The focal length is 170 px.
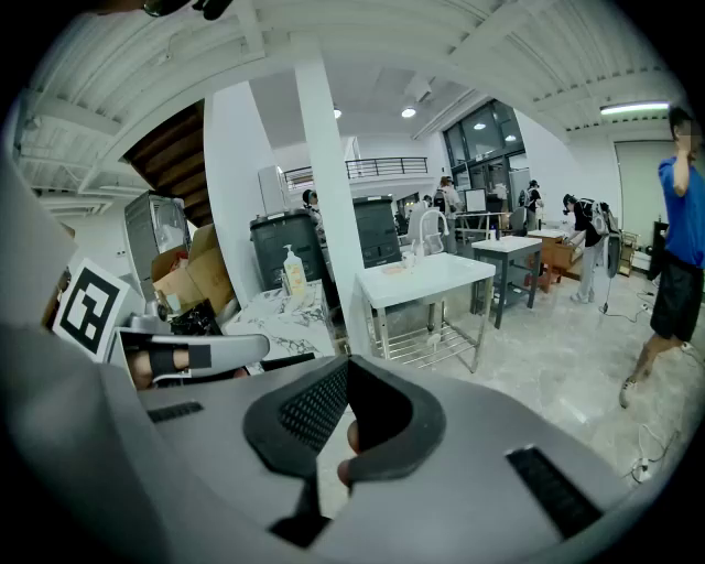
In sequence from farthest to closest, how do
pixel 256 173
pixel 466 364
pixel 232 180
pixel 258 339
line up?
pixel 256 173, pixel 232 180, pixel 466 364, pixel 258 339

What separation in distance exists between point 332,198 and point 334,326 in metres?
1.01

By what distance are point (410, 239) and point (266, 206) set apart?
2070mm

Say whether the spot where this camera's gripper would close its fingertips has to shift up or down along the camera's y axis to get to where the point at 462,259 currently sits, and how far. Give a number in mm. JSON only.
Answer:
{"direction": "up", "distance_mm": 163}

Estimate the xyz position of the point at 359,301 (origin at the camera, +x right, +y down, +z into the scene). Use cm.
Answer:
(5.7, 18.0, 118.2)

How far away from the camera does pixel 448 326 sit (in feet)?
3.90

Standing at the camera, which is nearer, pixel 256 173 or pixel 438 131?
pixel 256 173

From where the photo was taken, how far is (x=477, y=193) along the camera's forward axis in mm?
2456

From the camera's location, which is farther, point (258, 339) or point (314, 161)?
point (314, 161)

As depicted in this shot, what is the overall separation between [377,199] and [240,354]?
4.658 feet

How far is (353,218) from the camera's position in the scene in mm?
1031

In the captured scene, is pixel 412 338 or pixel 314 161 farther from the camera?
pixel 412 338

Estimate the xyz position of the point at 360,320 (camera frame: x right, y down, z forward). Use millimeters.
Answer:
(68, 329, 1222)

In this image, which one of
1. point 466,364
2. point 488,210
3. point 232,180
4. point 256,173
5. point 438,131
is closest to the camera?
point 466,364

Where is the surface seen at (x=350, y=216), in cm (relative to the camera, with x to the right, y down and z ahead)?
(-0.6, -38.3, 102.5)

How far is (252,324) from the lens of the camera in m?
0.65

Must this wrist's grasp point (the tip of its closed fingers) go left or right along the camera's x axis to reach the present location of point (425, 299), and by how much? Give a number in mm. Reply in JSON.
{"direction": "right", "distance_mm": 390}

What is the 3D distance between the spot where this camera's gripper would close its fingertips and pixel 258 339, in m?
0.08

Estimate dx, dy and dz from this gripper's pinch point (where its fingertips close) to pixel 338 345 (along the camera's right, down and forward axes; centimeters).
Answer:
(-9.6, 49.6, 115.4)

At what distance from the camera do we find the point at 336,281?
1.12 meters

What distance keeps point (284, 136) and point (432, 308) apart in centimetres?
640.5

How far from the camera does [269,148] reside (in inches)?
109.72

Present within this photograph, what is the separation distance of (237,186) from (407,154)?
711.4 centimetres

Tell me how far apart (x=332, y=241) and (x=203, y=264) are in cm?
103.9

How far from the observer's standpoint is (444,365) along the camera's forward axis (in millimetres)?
1102

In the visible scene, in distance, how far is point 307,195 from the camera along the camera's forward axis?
220.7 centimetres

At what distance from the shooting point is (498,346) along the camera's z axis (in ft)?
3.56
